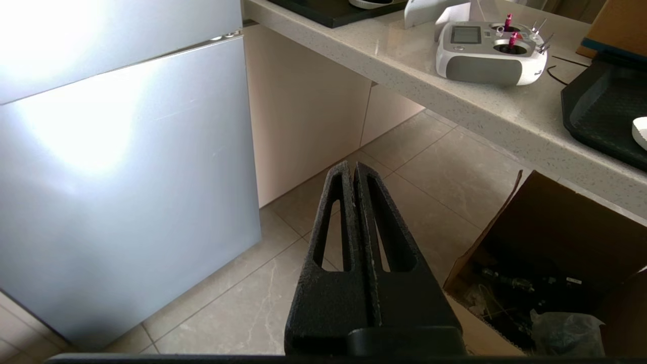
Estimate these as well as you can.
Q1. Range to the open cardboard box at (551, 263) (inches)? Digits only.
A1. 40.0

Q2. From the viewpoint of this shot, is the black tray at (601, 111) under 10 inches away? Answer yes or no.
A2. No.

Q3. For the log: distance between the open cardboard box at (551, 263) and the black tray at (601, 111) (inches)? Digits only.
A3. 29.8

